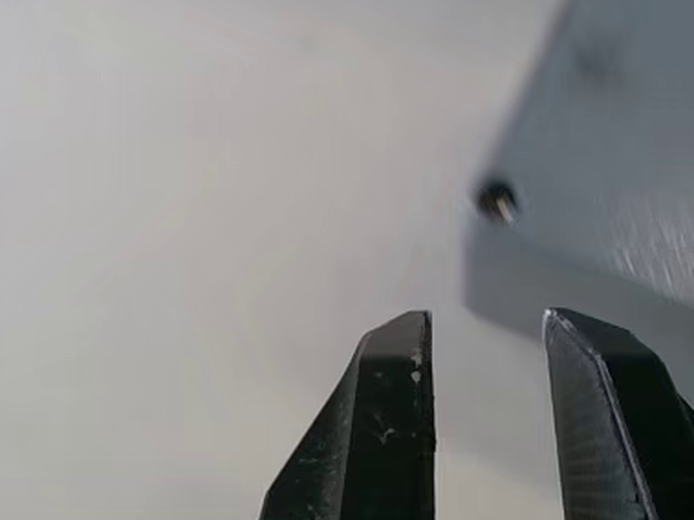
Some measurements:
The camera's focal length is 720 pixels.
Prompt: depth from camera for the spot at (676, 35)
Response: It's 12.1 centimetres away.

Prompt: depth from camera for the spot at (323, 502)
Response: It's 6.4 centimetres away.

Prompt: depth from camera for the spot at (414, 343)
Response: It's 7.9 centimetres away.

Prompt: depth from camera for the spot at (678, 99)
Response: It's 11.7 centimetres away.

Prompt: depth from camera for the spot at (484, 317)
Response: It's 11.3 centimetres away.

Prompt: depth from camera for the spot at (674, 279)
Response: It's 10.8 centimetres away.

